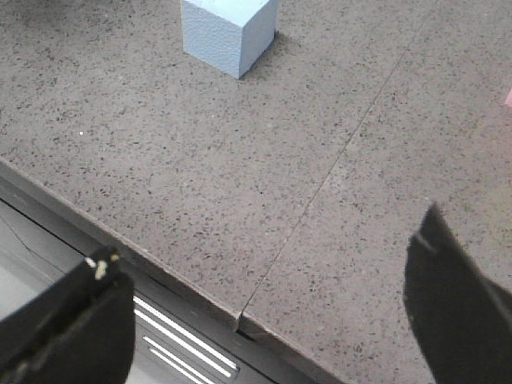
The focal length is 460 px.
So is the blue block at column 229, row 11 left of the fingers, or right of them?
A. right B. left
Answer: B
Q: Based on the wrist camera image, which vertical direction must the end effector shift to point directly at the blue block at column 229, row 11?
A. up B. down
Answer: A
How far must I push the gripper forward so the fingertips line up with the blue block at column 229, row 11?
A. 6.6 cm B. 27.9 cm C. 17.2 cm D. 10.6 cm
Answer: B
